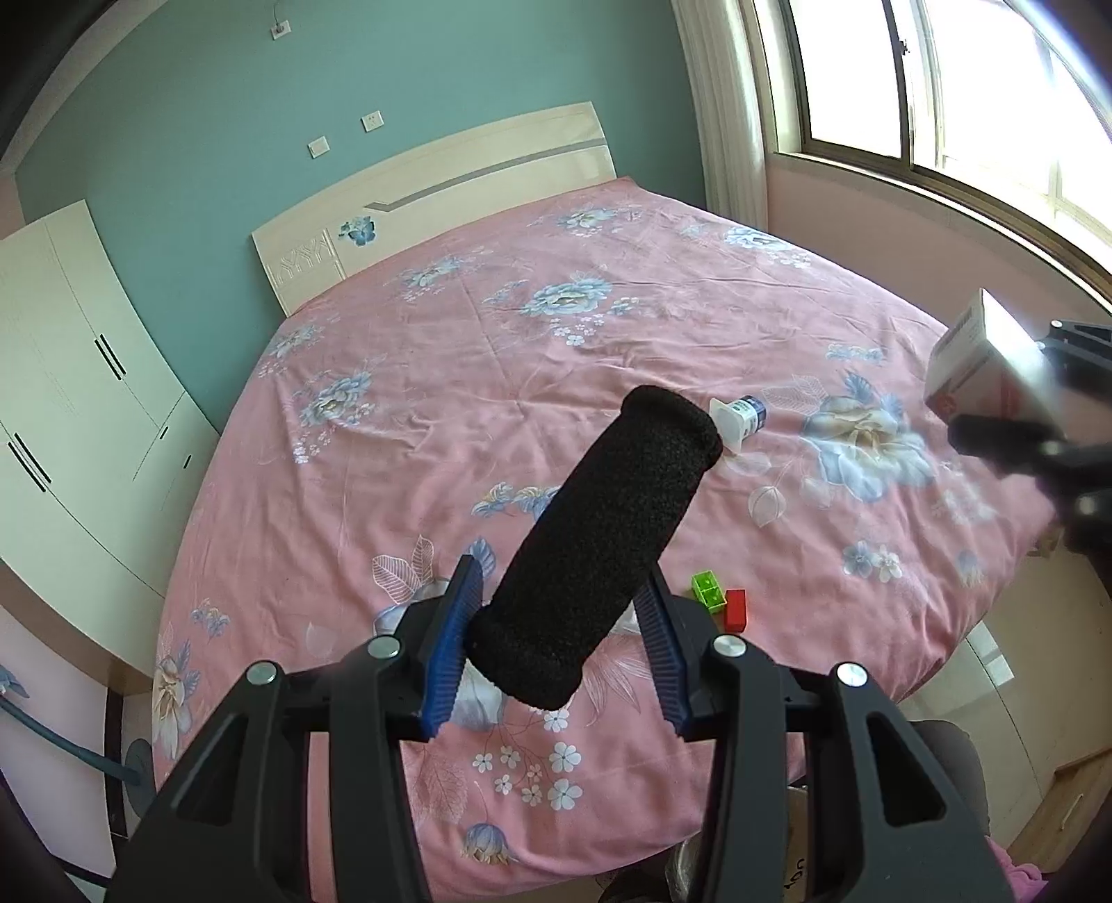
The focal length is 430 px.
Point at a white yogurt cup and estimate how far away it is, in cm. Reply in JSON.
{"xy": [737, 422], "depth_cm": 51.0}
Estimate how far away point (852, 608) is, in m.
0.344
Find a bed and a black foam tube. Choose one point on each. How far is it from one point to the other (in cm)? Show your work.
Bed: at (487, 362), depth: about 83.1 cm
Black foam tube: at (605, 535), depth: about 9.5 cm
Difference in the image plane: about 26.8 cm
Depth difference = 83.1 - 9.5 = 73.6 cm
Distance = sqrt(difference in the image plane^2 + depth difference^2) = sqrt(26.8^2 + 73.6^2) = 78.3 cm
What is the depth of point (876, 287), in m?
0.727
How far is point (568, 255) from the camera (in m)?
1.169
